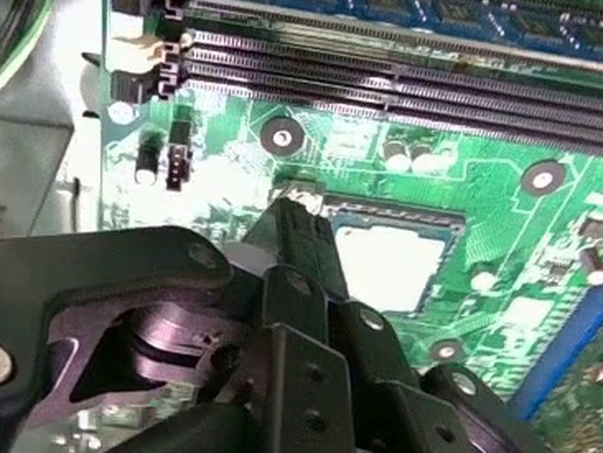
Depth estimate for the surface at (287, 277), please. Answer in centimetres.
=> 12.3 centimetres
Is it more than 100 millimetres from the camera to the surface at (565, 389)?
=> yes
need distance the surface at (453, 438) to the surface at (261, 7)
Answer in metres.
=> 0.085 metres
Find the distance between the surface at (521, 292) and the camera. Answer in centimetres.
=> 22.2 centimetres
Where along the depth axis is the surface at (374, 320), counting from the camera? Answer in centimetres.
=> 12.9 centimetres
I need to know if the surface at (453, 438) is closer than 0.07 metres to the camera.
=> no
